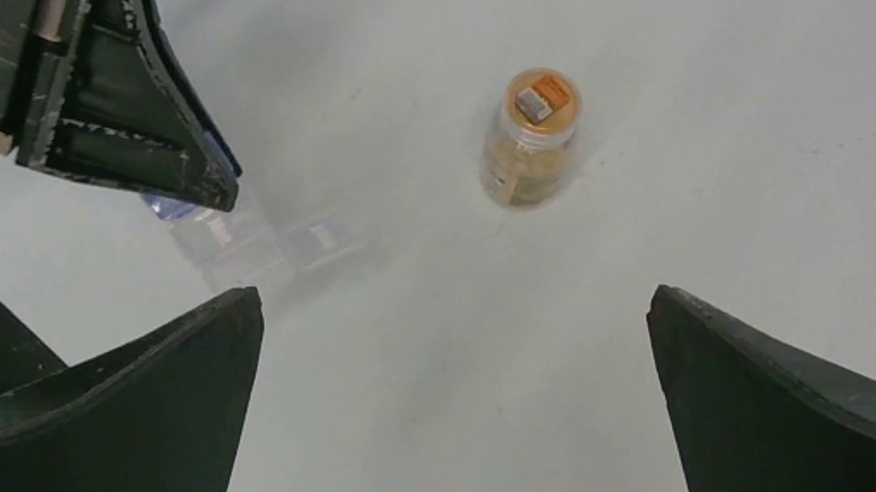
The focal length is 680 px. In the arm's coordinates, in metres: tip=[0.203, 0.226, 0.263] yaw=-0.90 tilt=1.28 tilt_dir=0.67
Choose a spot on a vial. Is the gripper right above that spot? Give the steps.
Vial: pixel (270, 242)
Where the gripper would land: (454, 423)
Error right in the image ≈ -0.111 m
Error up in the image ≈ 0.105 m
Image right, in the arm's axes = (cos(yaw), sin(yaw)) = (cos(-0.90), sin(-0.90)) = (0.622, -0.783)
Image up, in the arm's axes = (-sin(yaw), cos(yaw)) = (0.783, 0.622)
Move = error right * image right + error up * image up = -0.111 * (0.622, -0.783) + 0.105 * (0.783, 0.622) = (0.013, 0.152) m
Goal = tip + move = (0.203, 0.226) + (0.013, 0.152) = (0.216, 0.378) m
Length of the move = sqrt(0.013^2 + 0.152^2) = 0.153 m
Lined up (within 0.02 m)? 0.153 >= 0.02, so no
